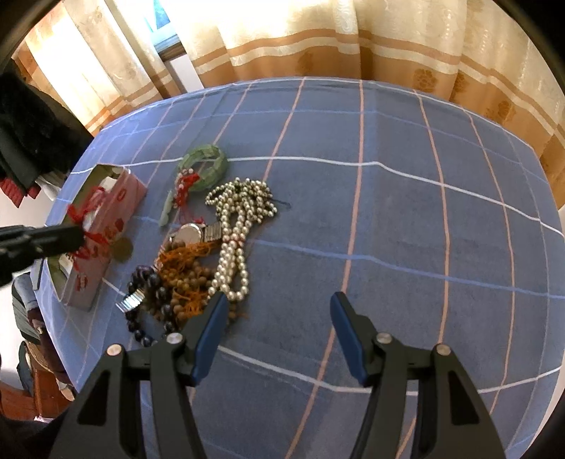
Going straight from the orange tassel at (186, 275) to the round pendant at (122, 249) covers 131 millimetres.
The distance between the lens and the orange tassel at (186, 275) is 167 millimetres.
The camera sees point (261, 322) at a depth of 152 millimetres.
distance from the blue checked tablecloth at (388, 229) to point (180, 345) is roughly 161 millimetres
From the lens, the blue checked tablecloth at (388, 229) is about 157 millimetres away.
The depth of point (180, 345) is 70 millimetres.
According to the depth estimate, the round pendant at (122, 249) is 220 millimetres from the camera.
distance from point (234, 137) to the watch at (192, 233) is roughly 139 millimetres
